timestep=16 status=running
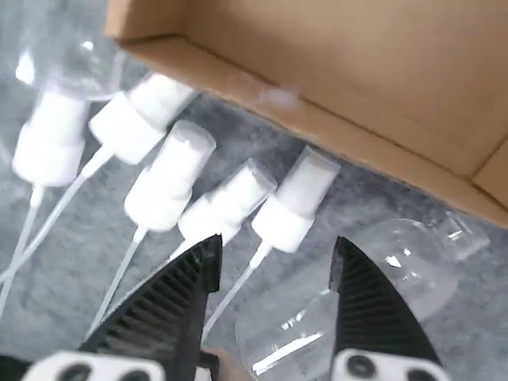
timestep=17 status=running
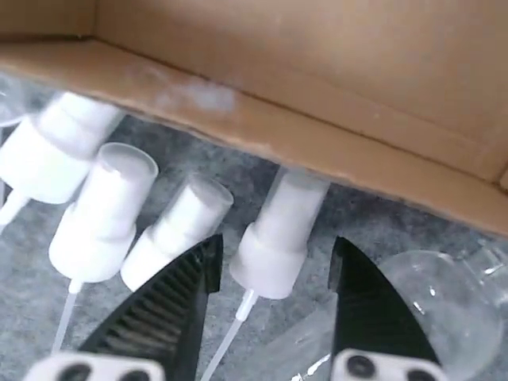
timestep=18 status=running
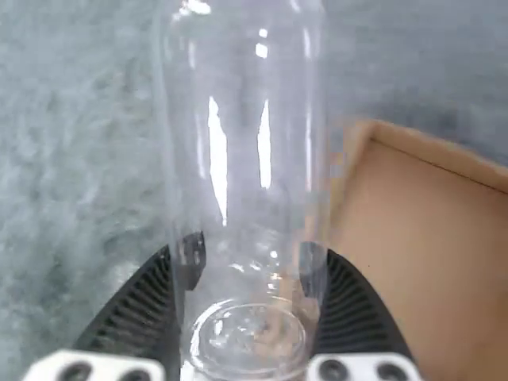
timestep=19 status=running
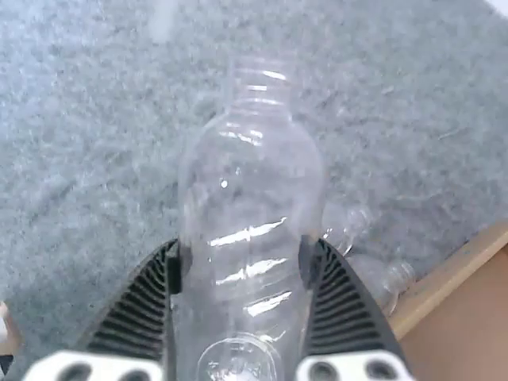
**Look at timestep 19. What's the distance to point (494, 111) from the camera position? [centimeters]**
32.3 cm

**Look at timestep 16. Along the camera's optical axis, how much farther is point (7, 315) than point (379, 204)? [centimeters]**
3.4 cm

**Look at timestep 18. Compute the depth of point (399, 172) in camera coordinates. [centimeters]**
24.1 cm

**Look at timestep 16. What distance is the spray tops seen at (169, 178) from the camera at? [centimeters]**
14.0 cm

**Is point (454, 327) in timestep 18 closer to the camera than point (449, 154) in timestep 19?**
yes

